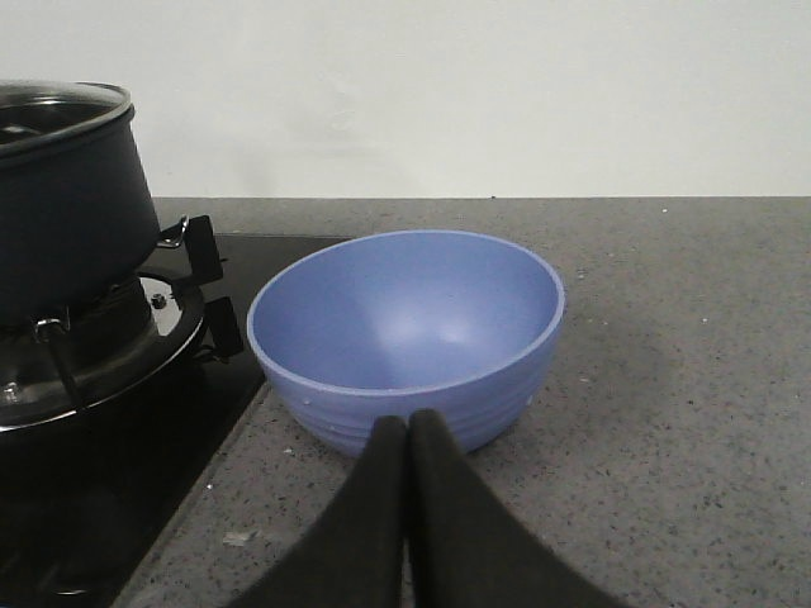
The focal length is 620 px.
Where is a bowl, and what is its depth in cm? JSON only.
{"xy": [398, 323], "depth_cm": 36.3}
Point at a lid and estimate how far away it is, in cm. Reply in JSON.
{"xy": [41, 110], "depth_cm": 39.2}
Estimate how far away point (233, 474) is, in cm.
30.3
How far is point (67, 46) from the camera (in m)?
0.594
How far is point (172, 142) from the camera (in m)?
0.623
